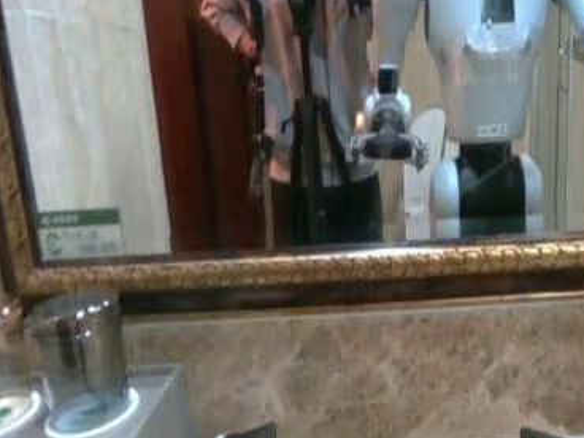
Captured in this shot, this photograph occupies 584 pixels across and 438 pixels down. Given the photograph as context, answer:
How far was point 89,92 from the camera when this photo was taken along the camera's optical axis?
0.98 m

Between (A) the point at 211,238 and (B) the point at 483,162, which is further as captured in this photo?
(A) the point at 211,238

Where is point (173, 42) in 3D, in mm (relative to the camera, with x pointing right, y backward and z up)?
(-381, -1833, 437)

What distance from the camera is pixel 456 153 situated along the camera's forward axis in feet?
2.65

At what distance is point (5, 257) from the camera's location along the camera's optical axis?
62.4 centimetres

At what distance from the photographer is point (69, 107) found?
91.7 cm

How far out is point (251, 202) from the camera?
1849 millimetres

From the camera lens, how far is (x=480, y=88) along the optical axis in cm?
75.9

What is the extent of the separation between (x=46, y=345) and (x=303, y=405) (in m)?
0.24

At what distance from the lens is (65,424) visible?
1.544ft

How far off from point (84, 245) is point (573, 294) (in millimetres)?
498

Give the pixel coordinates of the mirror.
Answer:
[176, 73]

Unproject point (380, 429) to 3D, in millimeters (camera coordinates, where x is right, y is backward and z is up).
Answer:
(93, -532, -167)

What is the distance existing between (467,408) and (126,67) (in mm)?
845

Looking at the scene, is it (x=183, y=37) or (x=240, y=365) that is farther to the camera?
(x=183, y=37)

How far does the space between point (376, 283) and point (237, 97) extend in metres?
1.38

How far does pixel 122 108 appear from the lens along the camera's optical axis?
1.07m
